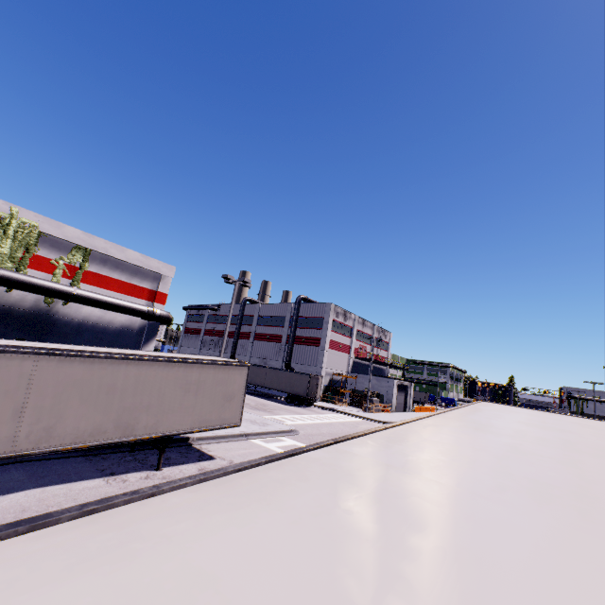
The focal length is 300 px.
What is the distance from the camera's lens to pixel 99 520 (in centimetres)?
111

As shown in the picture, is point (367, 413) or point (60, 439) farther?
point (367, 413)

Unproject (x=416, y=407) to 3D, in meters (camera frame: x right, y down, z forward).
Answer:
(20.37, 18.85, 54.09)

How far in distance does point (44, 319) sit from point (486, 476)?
24991mm

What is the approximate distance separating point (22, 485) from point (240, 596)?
1158 centimetres

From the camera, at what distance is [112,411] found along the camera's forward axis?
9.56 meters

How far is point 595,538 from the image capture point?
142 cm

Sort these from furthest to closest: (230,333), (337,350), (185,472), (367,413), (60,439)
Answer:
(230,333) > (337,350) > (367,413) > (185,472) > (60,439)

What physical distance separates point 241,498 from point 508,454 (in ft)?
8.72

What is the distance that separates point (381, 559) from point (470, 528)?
22.3 inches

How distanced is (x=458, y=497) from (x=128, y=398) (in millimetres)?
10760

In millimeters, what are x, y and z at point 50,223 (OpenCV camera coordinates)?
(-16318, -5113, 19594)

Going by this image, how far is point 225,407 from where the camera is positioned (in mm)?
12953

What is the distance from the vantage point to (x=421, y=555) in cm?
113

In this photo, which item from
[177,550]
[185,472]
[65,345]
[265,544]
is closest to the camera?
[177,550]

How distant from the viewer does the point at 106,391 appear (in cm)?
945

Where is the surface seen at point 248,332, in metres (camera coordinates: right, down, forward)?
(-10.34, 5.66, 57.53)

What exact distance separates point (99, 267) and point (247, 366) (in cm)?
1561

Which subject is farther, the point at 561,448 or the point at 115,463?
the point at 115,463

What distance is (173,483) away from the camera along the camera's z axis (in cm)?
140

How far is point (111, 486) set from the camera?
9.17m

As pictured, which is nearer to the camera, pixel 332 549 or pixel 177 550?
pixel 177 550

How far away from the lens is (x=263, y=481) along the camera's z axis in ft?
5.24
